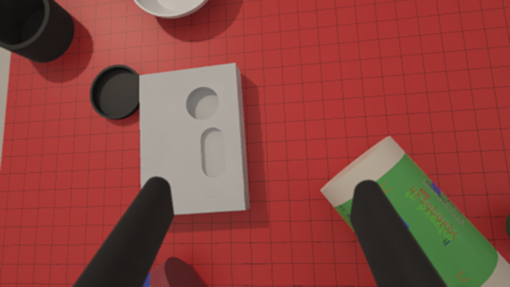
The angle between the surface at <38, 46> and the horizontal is 88 deg.
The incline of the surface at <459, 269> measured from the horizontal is 1 deg.
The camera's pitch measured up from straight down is 11 deg.
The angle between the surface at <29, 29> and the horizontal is 0 deg.
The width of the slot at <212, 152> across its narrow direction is 2cm.
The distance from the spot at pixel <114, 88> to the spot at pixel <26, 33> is 13cm.
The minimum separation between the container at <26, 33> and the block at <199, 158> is 10cm.
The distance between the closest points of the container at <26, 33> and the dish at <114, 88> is 5cm.
